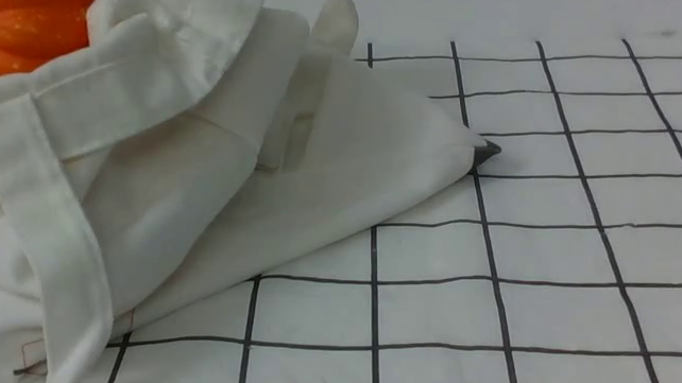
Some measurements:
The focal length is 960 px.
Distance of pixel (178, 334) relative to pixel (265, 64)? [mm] about 116 mm
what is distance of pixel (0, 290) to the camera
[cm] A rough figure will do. about 32 cm
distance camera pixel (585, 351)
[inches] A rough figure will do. about 14 in
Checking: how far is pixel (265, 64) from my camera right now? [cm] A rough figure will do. about 40 cm
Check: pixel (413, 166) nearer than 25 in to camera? yes
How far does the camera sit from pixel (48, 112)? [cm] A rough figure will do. about 33 cm
